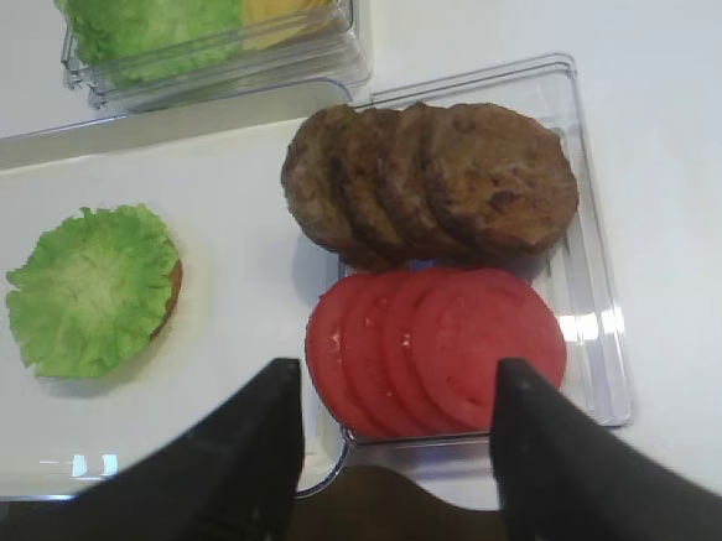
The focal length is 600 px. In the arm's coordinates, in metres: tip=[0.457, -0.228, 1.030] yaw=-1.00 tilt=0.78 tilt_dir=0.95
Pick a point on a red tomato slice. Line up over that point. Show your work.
Red tomato slice: pixel (483, 316)
Going straight down, the gripper lands at: (533, 453)
Gap right in the picture ≈ -0.016 m
Gap up in the picture ≈ 0.064 m
Picture right, in the arm's axes = (cos(yaw), sin(yaw)) = (cos(-1.00), sin(-1.00)) = (0.540, -0.841)
Picture up, in the arm's axes = (-sin(yaw), cos(yaw)) = (0.841, 0.540)
Move = gap right × picture right + gap up × picture up = -0.016 × (0.540, -0.841) + 0.064 × (0.841, 0.540) = (0.045, 0.048) m
New position = tip + move = (0.457, -0.228) + (0.045, 0.048) = (0.502, -0.180) m
Length of the move = √(0.045² + 0.048²) = 0.066 m
Lined up before moving (within 0.02 m)? 0.066 ≥ 0.02, so no
